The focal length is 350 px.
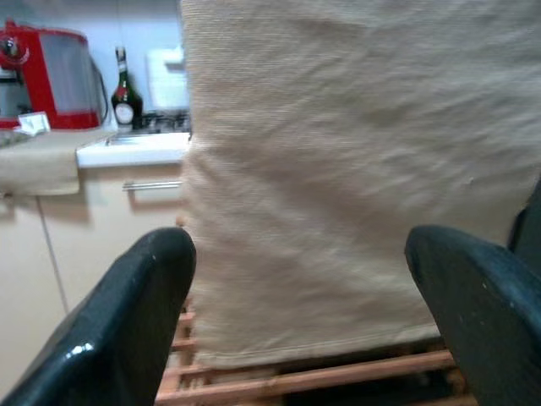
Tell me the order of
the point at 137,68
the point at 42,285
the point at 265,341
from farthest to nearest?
the point at 137,68 → the point at 42,285 → the point at 265,341

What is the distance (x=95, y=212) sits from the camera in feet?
2.60

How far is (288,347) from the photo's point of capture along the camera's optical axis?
376 millimetres

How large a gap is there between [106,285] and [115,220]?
816 mm

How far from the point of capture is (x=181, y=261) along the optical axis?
3.55 inches

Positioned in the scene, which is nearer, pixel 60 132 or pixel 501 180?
pixel 501 180

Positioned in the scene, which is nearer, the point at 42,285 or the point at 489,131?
the point at 489,131

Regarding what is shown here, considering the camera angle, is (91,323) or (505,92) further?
(505,92)

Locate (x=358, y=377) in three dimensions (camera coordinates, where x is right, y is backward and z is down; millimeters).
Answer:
(98, -382, 195)

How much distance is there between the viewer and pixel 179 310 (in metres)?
0.09

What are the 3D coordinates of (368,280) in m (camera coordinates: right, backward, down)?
(0.098, -0.345, 0.077)

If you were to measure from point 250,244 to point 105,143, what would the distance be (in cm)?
65.7

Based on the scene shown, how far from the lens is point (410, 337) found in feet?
1.27

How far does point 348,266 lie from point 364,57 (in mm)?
189

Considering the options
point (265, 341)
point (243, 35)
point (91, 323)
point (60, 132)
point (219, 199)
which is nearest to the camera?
point (91, 323)

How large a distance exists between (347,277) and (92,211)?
26.34 inches

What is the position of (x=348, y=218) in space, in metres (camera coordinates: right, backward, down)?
(0.070, -0.312, 0.013)

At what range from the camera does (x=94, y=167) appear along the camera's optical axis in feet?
2.48

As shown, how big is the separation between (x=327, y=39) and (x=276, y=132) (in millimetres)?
79

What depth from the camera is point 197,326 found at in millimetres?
354

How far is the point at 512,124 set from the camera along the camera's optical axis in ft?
0.97

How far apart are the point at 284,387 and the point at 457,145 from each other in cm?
30.0

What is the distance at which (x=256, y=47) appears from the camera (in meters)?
0.25
